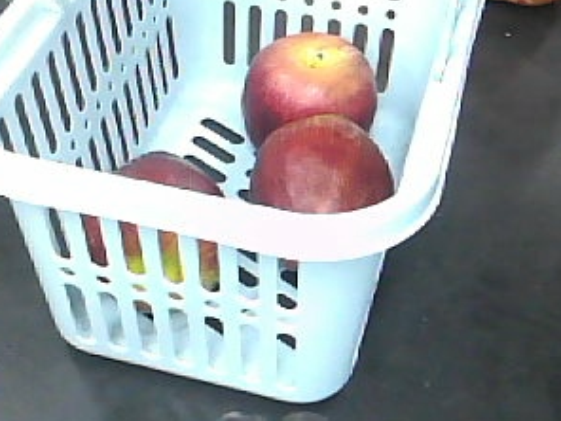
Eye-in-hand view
Say the depth of the spot at pixel (541, 105). [cm] Reply in plain English.
Answer: The spot at pixel (541, 105) sits about 62.2 cm away.
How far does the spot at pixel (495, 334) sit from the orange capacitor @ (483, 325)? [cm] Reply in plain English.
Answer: I can't spot any orange capacitor.
What distance separates the apples @ (311, 84) from the camera? [cm] Reply in plain English.
Answer: It's about 52.0 cm away.
From the camera, how far is the spot at pixel (444, 97)? [cm] Reply in plain English.
Answer: 38.6 cm from the camera.
